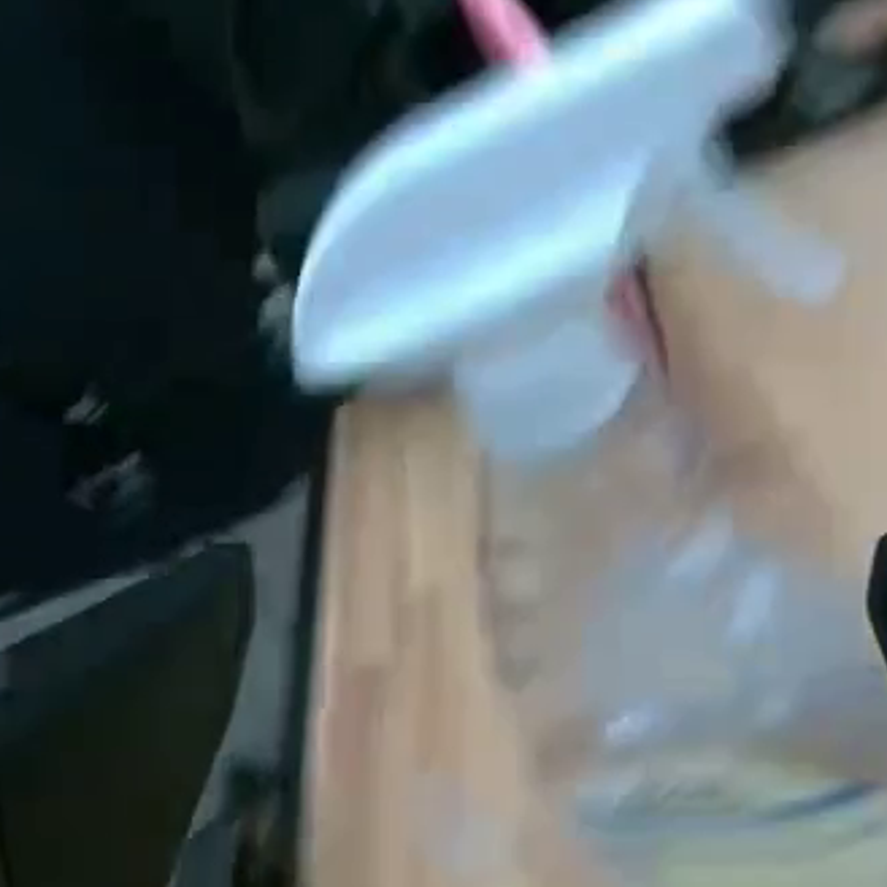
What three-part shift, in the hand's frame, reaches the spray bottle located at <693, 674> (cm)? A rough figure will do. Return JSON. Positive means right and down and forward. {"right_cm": 8, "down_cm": 17, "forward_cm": 21}
